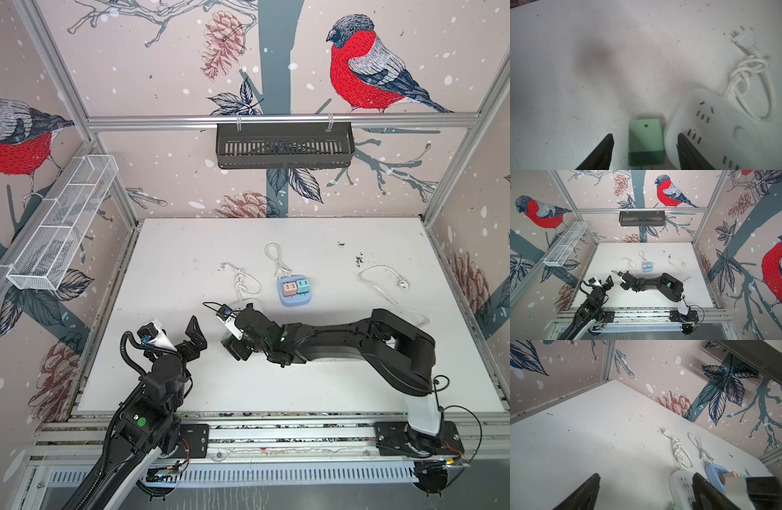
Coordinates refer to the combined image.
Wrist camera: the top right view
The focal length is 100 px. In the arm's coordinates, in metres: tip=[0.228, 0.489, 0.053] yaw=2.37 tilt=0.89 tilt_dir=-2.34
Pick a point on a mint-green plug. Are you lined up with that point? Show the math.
Mint-green plug: pixel (646, 141)
Spot straight below the gripper: (644, 136)
Gap right in the picture ≈ 0.001 m
Gap up in the picture ≈ -0.004 m
Picture right, in the arm's axes = (cos(yaw), sin(yaw)) = (cos(2.37), sin(2.37)) = (-0.717, 0.697)
Picture up, in the arm's axes = (-sin(yaw), cos(yaw)) = (-0.697, -0.717)
Move = gap right × picture right + gap up × picture up = 0.001 × (-0.717, 0.697) + (-0.004) × (-0.697, -0.717) = (0.002, 0.004) m
Goal = tip + move = (0.228, 0.489) + (0.002, 0.004) = (0.230, 0.493) m
Distance to move = √(0.002² + 0.004²) = 0.004 m
Lined up (within 0.02 m)? 0.004 < 0.02, so yes
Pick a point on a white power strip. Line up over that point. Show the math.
White power strip: pixel (716, 132)
Spot straight below the gripper: (644, 136)
Gap right in the picture ≈ 0.083 m
Gap up in the picture ≈ 0.004 m
Picture right, in the arm's axes = (cos(yaw), sin(yaw)) = (cos(2.37), sin(2.37)) = (-0.717, 0.697)
Picture up, in the arm's axes = (-sin(yaw), cos(yaw)) = (-0.697, -0.717)
Move = gap right × picture right + gap up × picture up = 0.083 × (-0.717, 0.697) + 0.004 × (-0.697, -0.717) = (-0.062, 0.055) m
Goal = tip + move = (0.228, 0.489) + (-0.062, 0.055) = (0.166, 0.544) m
Distance to move = √((-0.062)² + 0.055²) = 0.083 m
Lined up already (within 0.02 m)? 0.083 ≥ 0.02, so no
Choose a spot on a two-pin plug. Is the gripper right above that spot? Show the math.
Two-pin plug: pixel (745, 38)
Spot straight below the gripper: (644, 136)
Gap right in the picture ≈ 0.192 m
Gap up in the picture ≈ 0.153 m
Picture right, in the arm's axes = (cos(yaw), sin(yaw)) = (cos(2.37), sin(2.37)) = (-0.717, 0.697)
Picture up, in the arm's axes = (-sin(yaw), cos(yaw)) = (-0.697, -0.717)
Move = gap right × picture right + gap up × picture up = 0.192 × (-0.717, 0.697) + 0.153 × (-0.697, -0.717) = (-0.244, 0.024) m
Goal = tip + move = (0.228, 0.489) + (-0.244, 0.024) = (-0.016, 0.513) m
Distance to move = √((-0.244)² + 0.024²) = 0.245 m
Lined up (within 0.02 m)? 0.245 ≥ 0.02, so no
